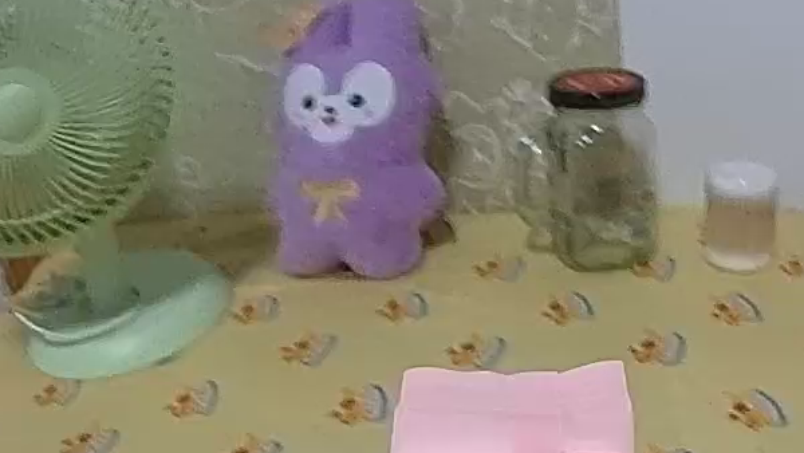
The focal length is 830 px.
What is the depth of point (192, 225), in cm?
73.3
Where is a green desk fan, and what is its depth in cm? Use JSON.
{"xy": [12, 81], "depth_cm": 39.8}
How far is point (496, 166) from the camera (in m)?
0.710
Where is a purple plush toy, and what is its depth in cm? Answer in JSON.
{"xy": [354, 196], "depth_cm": 60.7}
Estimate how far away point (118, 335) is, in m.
0.557
